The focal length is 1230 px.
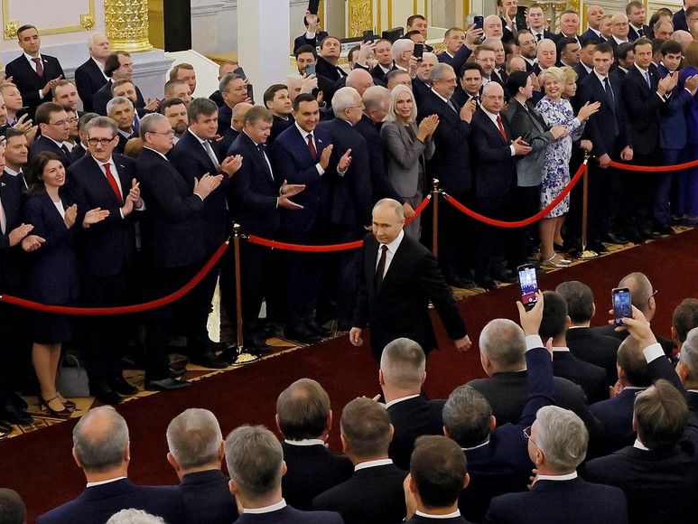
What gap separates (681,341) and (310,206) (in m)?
3.36

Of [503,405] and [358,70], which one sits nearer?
[503,405]

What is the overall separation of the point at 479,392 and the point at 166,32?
47.3 feet

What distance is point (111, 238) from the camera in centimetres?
783

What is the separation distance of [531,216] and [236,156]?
324 centimetres

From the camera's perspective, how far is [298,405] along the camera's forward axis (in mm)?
5138

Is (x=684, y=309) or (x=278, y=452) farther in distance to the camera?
(x=684, y=309)

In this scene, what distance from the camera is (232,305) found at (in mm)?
9037

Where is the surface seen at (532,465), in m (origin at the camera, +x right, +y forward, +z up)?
(0.77, 5.23, -0.86)

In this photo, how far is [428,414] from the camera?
5.70 m

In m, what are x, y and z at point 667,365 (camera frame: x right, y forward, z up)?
(1.44, 5.61, -0.47)

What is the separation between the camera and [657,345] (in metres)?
5.64

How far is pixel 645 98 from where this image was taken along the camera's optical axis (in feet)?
36.7

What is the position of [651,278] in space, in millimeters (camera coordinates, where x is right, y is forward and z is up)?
(2574, 10534, -142)

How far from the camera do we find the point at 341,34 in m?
20.7

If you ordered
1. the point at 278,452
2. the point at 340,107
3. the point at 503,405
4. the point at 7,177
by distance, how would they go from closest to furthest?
the point at 278,452
the point at 503,405
the point at 7,177
the point at 340,107

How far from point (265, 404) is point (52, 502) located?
67.4 inches

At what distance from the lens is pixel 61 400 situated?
7.90 metres

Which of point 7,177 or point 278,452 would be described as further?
point 7,177

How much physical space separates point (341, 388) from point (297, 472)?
10.5ft

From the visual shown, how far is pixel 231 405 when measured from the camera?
7.99m

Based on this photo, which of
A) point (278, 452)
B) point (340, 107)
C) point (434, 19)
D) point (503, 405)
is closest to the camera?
point (278, 452)

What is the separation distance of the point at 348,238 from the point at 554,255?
8.26 ft
